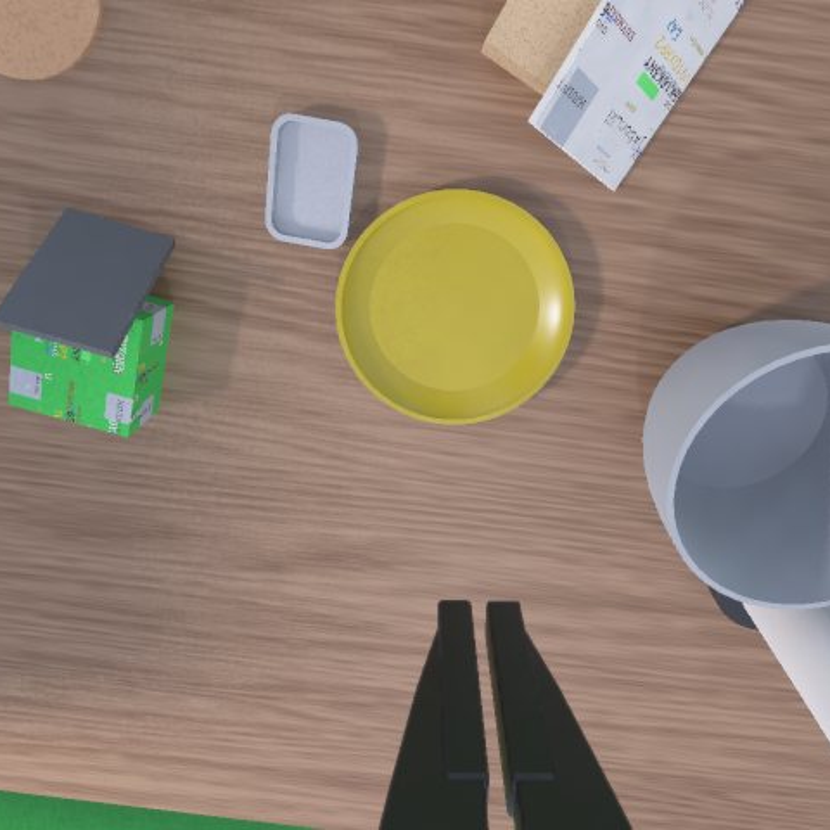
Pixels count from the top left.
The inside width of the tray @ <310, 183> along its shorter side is 4.3 centimeters.
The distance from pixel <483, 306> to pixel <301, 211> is 12.7 centimeters.
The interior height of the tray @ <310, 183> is 1.0 centimeters.
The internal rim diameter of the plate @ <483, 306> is 14.3 centimeters.
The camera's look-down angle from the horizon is 67 degrees.
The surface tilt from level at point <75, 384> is 0 degrees.
